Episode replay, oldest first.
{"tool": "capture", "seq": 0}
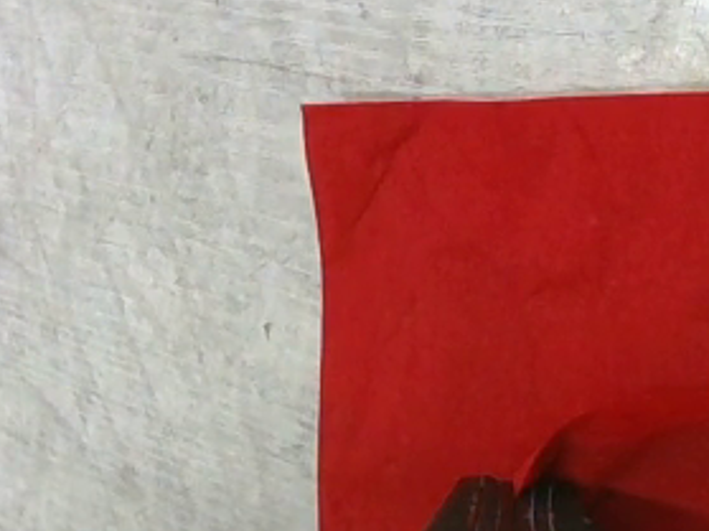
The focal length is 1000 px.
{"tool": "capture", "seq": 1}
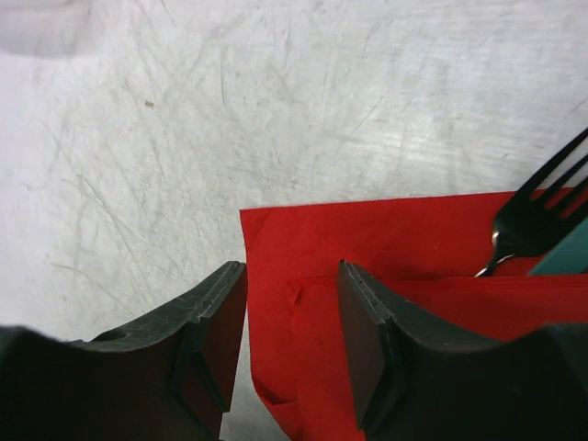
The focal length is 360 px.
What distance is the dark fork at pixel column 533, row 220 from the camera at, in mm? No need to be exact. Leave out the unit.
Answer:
141
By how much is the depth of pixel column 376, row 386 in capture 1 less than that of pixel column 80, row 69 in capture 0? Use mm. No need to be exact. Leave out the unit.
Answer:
130
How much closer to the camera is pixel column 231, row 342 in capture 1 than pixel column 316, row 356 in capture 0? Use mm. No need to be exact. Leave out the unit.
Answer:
55
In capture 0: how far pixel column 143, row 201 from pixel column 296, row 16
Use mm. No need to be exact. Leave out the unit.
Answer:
52
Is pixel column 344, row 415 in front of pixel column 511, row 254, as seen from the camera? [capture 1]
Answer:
No.
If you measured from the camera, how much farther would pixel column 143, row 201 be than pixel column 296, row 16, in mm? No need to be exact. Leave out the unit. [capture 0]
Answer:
30
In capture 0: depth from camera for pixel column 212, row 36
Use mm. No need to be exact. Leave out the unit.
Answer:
191
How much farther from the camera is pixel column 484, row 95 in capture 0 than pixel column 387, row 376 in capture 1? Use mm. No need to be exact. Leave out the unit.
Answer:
74
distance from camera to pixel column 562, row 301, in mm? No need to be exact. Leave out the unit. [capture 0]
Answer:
141
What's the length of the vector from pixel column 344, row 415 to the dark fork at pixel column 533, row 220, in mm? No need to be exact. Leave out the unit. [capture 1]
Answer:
135
